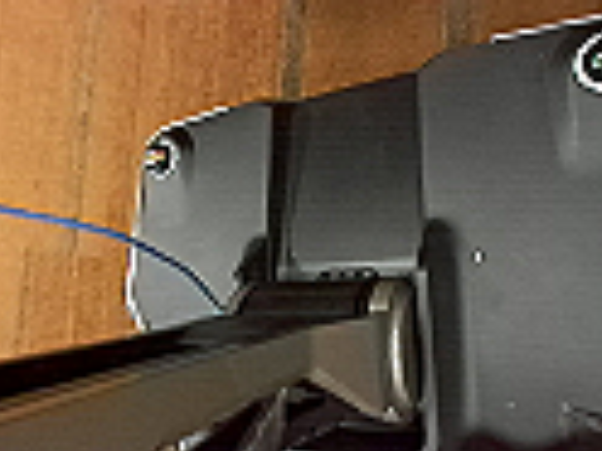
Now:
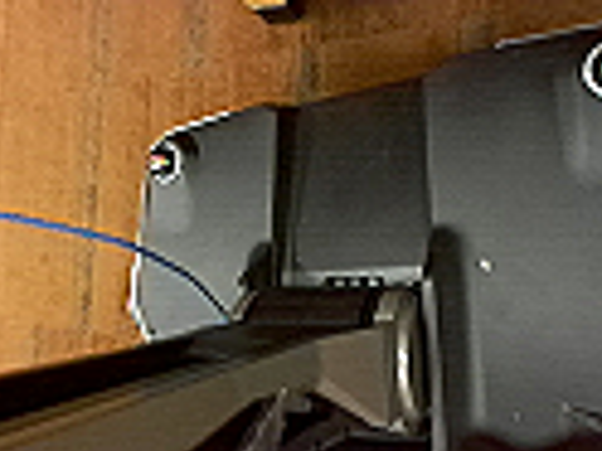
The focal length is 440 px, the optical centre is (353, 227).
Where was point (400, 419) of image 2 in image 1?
[394, 408]
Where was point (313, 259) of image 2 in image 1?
[308, 254]
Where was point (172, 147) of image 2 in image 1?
[167, 143]
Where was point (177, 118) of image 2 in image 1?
[173, 114]
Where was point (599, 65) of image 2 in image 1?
[589, 60]
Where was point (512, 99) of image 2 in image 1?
[505, 93]
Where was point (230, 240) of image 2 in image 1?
[226, 234]
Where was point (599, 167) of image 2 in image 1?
[590, 160]
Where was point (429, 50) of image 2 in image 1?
[421, 46]
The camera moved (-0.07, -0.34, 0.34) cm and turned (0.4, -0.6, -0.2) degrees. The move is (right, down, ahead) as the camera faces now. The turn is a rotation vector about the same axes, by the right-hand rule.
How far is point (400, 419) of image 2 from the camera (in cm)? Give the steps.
Match in image 1: (394, 408)
Lens distortion: small
Corrected for the turn = (394, 408) rotated by (-0.4, 0.6, 0.2) degrees = (398, 412)
Parallax in y = 412 − 419 = -7 px, too small to triangulate
Estimated depth ≈ 34.1 cm
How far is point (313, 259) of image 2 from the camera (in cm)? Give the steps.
Match in image 1: (308, 254)
Lens distortion: small
Corrected for the turn = (308, 254) rotated by (-0.4, 0.6, 0.2) degrees = (313, 257)
Parallax in y = 257 − 259 = -2 px, too small to triangulate
Estimated depth ≈ 51.1 cm
